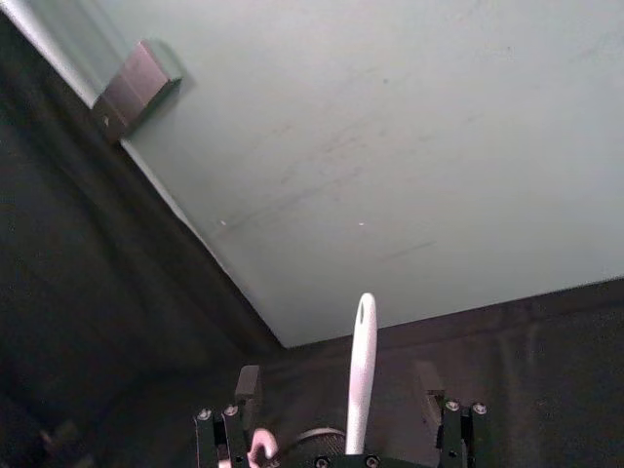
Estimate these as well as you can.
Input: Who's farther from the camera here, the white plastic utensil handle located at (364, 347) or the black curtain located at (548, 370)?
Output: The black curtain
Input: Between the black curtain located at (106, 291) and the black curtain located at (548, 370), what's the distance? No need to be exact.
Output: 88 cm
